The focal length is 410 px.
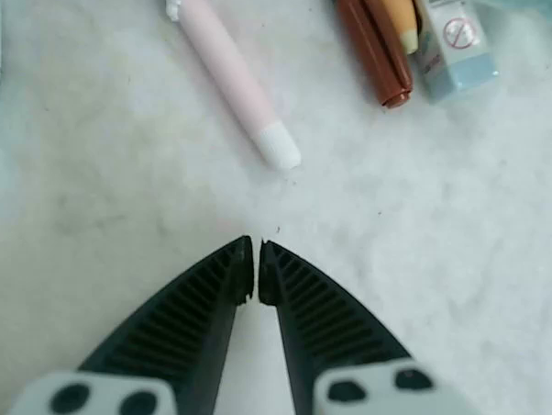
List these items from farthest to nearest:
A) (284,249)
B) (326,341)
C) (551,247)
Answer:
(551,247) → (284,249) → (326,341)

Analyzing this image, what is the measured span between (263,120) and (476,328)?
13.1 centimetres

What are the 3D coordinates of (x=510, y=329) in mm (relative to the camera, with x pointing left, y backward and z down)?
(-106, -186, 55)

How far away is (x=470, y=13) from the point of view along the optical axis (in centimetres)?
16.9

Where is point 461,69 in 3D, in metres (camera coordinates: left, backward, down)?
(-0.076, -0.169, -0.057)

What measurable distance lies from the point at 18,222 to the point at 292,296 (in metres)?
0.110

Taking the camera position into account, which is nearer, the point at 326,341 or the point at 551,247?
the point at 326,341

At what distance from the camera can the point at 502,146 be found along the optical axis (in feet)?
0.629

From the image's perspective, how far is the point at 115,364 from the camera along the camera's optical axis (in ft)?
0.286

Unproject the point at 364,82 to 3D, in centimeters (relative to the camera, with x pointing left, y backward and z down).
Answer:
(-3.9, -18.0, -5.5)

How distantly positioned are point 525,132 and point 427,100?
0.051m

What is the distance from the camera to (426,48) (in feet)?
0.580

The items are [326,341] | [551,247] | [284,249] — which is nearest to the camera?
[326,341]

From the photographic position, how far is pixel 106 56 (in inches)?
6.52

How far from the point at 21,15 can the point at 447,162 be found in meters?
0.188

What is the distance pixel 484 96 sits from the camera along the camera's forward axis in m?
0.192

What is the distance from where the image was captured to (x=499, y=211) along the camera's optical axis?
18.9cm

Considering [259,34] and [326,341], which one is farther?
[259,34]

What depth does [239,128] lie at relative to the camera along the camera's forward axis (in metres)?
0.171

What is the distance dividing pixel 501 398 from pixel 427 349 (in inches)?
1.63

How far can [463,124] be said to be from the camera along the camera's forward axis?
189mm

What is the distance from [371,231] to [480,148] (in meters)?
0.066

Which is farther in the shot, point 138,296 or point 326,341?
point 138,296
